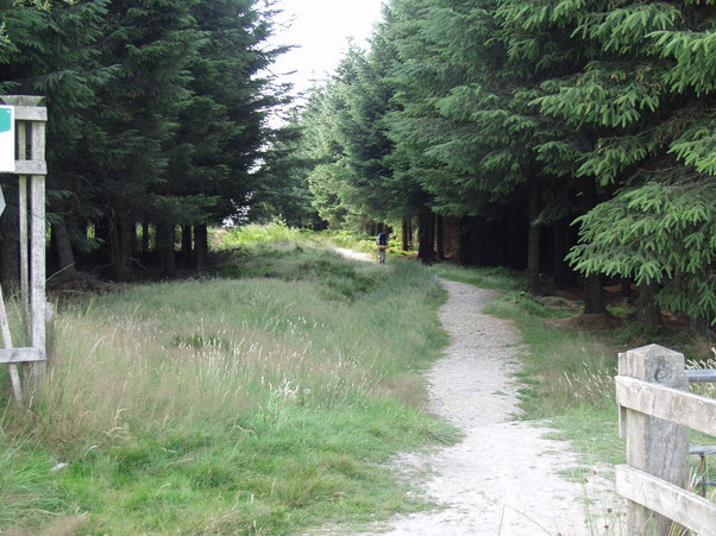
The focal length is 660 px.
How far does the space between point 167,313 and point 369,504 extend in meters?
7.22

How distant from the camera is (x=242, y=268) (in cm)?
2308

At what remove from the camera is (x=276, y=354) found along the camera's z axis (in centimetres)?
860

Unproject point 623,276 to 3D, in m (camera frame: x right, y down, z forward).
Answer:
(3.87, 0.12, 9.62)

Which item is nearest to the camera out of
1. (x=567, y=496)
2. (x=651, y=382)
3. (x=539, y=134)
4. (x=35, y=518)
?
(x=651, y=382)

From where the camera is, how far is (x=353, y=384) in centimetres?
817

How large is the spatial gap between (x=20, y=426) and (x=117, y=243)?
1434 cm

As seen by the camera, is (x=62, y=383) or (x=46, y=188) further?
(x=46, y=188)

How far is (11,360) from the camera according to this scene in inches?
198

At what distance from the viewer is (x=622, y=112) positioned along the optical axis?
10633 millimetres

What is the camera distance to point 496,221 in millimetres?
30582

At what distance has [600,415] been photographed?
801 cm

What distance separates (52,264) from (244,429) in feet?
44.7

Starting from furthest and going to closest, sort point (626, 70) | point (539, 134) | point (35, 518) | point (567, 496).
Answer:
point (539, 134) > point (626, 70) > point (567, 496) > point (35, 518)

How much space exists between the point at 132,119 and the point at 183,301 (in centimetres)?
449

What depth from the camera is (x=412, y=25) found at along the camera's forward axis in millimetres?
19133

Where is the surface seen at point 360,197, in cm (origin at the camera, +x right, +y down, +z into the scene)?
(15, -352, 3320)

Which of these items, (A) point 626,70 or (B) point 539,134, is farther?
(B) point 539,134

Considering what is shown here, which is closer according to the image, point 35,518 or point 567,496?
point 35,518

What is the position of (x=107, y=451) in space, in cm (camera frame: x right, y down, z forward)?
(-186, 136, 493)

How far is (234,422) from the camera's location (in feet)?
19.3

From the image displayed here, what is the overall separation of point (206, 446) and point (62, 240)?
1034 centimetres

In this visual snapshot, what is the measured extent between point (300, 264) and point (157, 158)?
31.5 ft
